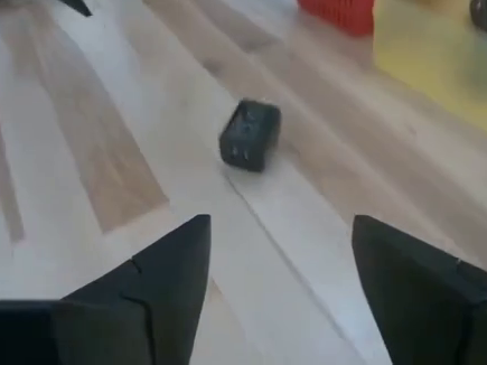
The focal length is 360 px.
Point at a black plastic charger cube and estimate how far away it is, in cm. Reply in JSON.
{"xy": [251, 133], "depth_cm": 23.8}
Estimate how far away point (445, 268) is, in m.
0.070
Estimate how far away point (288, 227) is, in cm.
22.7
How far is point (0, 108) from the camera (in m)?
0.316
